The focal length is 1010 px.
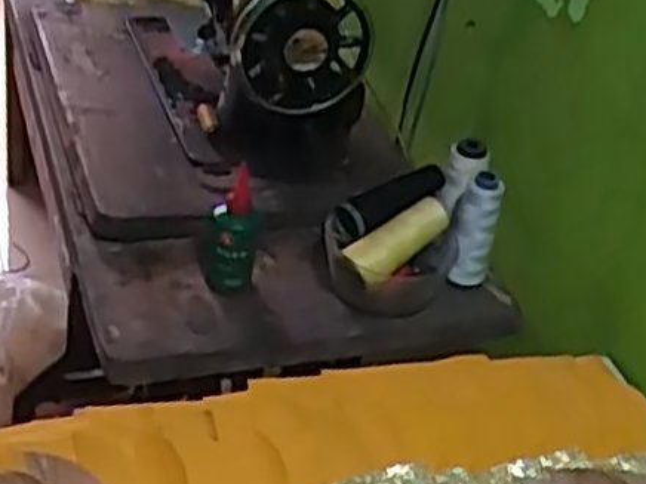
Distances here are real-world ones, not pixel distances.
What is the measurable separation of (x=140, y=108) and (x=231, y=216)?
1.068 ft

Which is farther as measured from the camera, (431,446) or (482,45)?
(482,45)

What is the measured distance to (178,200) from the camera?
105.6 centimetres

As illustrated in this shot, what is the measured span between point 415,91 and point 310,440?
559 mm

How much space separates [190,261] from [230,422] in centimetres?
22.6

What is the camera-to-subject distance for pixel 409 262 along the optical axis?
3.119ft

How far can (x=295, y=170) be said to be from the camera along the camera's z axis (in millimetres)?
1128

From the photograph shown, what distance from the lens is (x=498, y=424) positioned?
0.811 metres

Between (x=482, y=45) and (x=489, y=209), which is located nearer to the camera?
(x=489, y=209)

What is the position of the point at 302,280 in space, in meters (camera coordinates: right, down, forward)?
(-0.019, 0.036, 0.969)

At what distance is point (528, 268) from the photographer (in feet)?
3.458

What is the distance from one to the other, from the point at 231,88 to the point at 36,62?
339mm

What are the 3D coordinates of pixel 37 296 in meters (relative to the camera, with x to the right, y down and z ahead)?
(-0.498, 0.095, 1.817)

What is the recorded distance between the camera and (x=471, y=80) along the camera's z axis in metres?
1.157

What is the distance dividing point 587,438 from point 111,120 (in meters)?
0.597

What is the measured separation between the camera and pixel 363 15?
99.6 centimetres

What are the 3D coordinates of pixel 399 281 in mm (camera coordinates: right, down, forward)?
(70, 36, 923)

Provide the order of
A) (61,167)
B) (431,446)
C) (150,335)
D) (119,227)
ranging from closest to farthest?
(431,446) < (150,335) < (119,227) < (61,167)

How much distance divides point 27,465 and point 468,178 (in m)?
0.493

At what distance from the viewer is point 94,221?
38.22 inches

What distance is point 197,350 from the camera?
2.861ft

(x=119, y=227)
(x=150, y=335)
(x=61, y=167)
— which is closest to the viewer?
(x=150, y=335)
